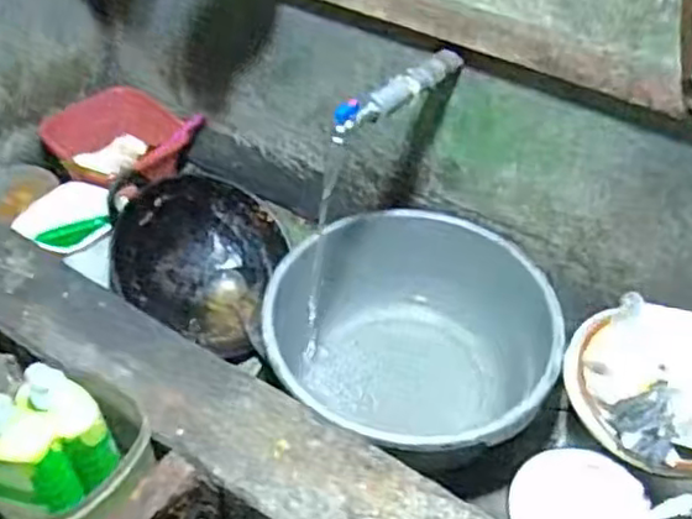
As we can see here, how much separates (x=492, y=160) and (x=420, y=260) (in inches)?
7.79

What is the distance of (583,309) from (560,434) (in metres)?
0.185

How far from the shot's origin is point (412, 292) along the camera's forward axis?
1187mm

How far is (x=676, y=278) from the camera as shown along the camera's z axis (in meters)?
1.018

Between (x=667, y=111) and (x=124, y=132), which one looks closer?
(x=667, y=111)

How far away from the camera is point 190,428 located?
858mm

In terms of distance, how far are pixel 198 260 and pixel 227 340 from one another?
14.0cm

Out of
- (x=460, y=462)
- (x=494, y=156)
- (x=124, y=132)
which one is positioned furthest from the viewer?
(x=124, y=132)

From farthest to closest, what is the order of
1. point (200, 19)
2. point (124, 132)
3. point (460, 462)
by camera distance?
point (124, 132)
point (200, 19)
point (460, 462)

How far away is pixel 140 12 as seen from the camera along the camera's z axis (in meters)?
1.332

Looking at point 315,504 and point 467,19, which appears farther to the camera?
point 467,19

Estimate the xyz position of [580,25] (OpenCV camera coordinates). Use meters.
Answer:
(0.261, -0.261, 0.864)

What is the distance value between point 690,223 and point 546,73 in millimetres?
257

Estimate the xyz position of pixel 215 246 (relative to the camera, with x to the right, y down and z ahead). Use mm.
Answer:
(-215, -22, 1279)

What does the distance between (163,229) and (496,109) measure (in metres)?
0.556

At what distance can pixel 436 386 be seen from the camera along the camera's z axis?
45.83 inches

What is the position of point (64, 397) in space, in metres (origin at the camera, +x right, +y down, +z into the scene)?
(-0.280, 0.137, 0.777)

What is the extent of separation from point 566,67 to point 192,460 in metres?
0.605

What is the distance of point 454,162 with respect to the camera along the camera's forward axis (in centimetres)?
111.4

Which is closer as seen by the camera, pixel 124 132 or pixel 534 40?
pixel 534 40

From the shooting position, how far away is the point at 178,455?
0.830 metres

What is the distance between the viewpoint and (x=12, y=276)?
1028 millimetres

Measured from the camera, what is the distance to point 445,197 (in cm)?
116.0
